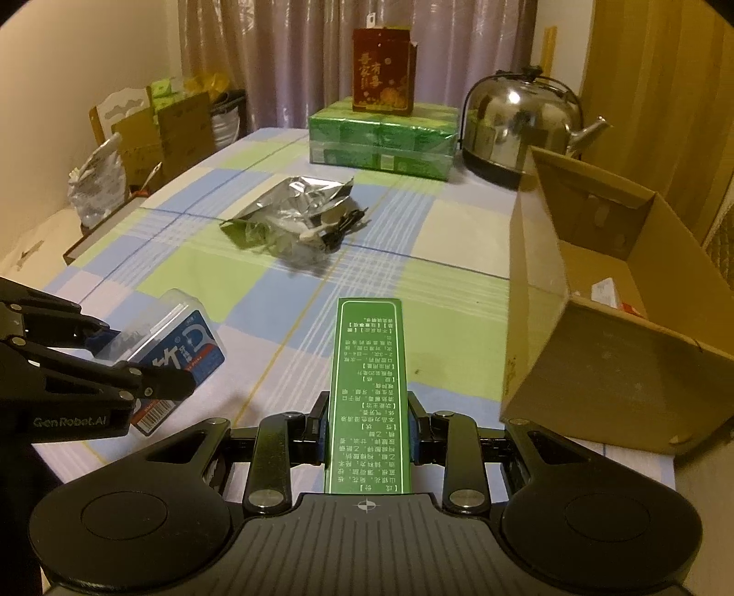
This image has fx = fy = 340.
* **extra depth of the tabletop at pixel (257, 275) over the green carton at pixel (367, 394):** 24.5 cm
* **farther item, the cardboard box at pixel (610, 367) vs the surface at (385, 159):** the surface at (385, 159)
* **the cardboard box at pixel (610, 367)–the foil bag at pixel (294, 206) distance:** 39.3 cm
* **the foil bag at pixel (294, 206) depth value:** 42.5 cm
